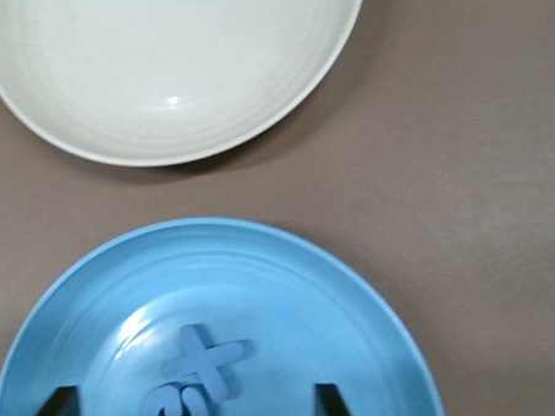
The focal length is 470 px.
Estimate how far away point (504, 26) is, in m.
0.221
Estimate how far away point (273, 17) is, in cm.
24.3
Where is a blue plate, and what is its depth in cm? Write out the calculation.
Position in the image: (194, 332)
Endpoints: (4, 367), (426, 367)
Apparent size = 426 - 4 = 422 px
Physical size ≈ 18.7 cm
Depth = focal length * physical size / apparent size = 470 * 18.7 / 422 = 20.8 cm
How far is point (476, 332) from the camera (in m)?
0.208
